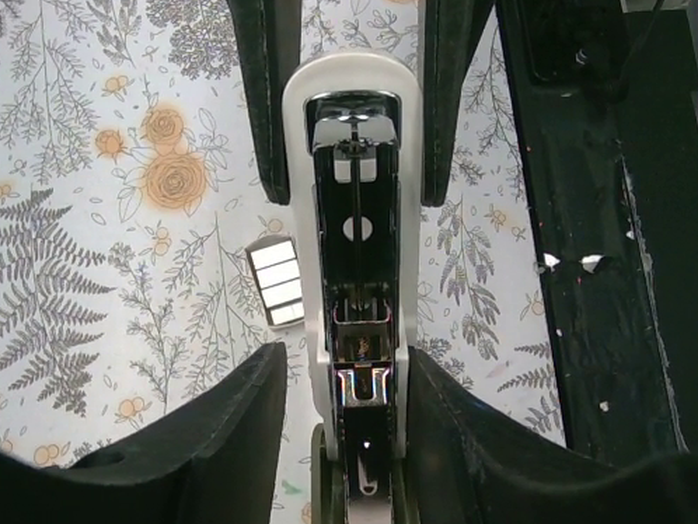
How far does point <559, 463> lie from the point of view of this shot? 7.0 cm.
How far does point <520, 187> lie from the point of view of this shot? 36.8 cm.
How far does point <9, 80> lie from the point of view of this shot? 40.0 cm.
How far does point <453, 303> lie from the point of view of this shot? 35.0 cm.
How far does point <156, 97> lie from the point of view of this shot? 39.3 cm.
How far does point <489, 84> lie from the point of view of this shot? 38.7 cm.
